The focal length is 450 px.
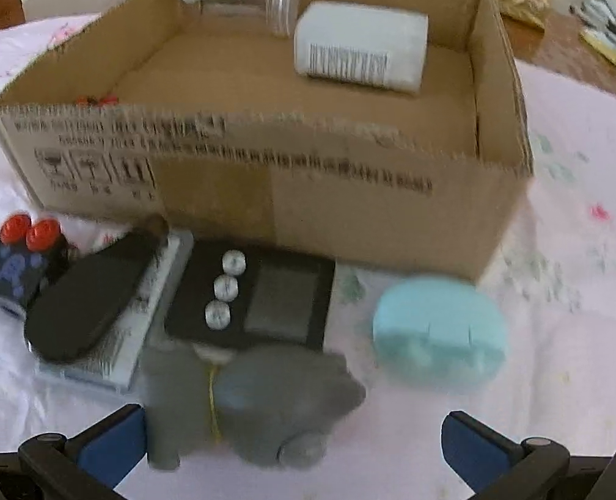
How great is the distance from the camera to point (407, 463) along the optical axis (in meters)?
0.16

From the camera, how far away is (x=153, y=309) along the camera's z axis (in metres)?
0.19

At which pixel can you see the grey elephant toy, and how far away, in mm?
(264, 406), 119 mm

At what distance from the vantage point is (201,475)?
157 mm

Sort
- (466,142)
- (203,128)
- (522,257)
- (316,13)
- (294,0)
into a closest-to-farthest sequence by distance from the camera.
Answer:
(203,128)
(522,257)
(466,142)
(316,13)
(294,0)

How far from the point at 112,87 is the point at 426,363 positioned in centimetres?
26.7

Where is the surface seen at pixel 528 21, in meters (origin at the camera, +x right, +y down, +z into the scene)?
(0.251, -0.271, 0.434)

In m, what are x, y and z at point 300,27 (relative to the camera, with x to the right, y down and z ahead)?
(-0.004, -0.146, 0.273)

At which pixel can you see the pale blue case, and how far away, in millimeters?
(436,342), 172 millimeters

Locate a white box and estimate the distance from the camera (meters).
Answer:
[360, 46], 0.266 meters

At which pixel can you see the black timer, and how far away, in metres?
(259, 303), 0.196 metres

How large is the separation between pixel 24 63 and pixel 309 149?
373 millimetres

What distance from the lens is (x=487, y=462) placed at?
9.7 cm

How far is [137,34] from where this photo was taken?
294mm

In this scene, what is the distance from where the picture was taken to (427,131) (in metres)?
0.26

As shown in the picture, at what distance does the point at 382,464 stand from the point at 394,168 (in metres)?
0.11

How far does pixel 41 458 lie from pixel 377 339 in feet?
0.46

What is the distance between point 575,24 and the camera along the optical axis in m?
0.48

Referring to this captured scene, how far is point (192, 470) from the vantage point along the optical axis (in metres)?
0.16

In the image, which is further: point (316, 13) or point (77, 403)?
point (316, 13)

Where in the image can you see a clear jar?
[239, 0]

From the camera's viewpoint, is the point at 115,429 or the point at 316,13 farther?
the point at 316,13

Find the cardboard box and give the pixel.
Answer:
[287, 181]
